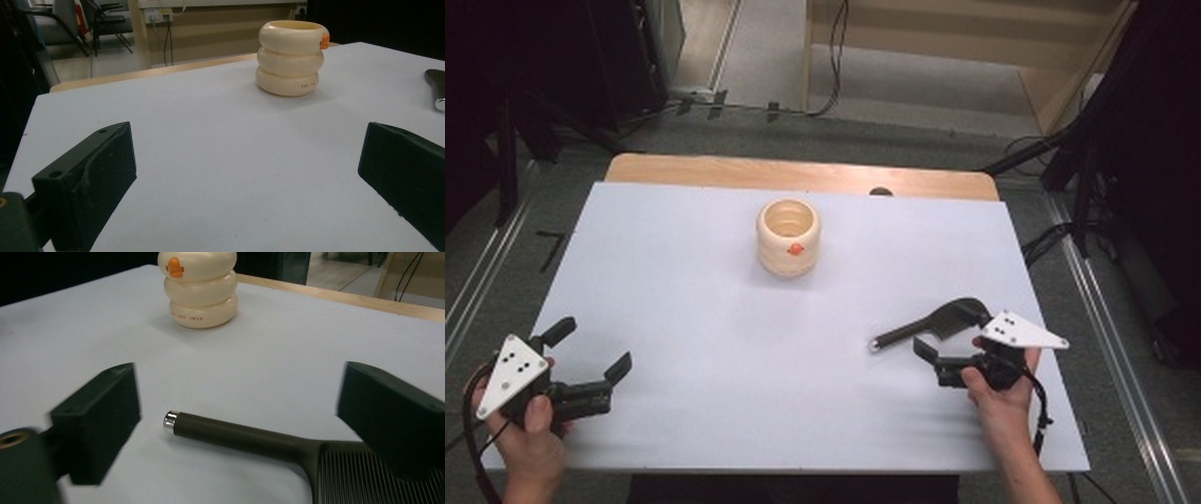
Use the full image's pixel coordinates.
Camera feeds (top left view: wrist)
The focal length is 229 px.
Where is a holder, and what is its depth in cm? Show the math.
Position in the image: (291, 58)
Edges: (257, 55), (324, 61)
Apparent size = √((324 - 257)² + (61 - 55)²) = 67 px
Actual size ≈ 9.8 cm
Depth = focal length × actual size / apparent size = 229 × 9.8 / 67 = 33.5 cm
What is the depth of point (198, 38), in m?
1.560
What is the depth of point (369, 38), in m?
1.031
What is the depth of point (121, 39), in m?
3.102
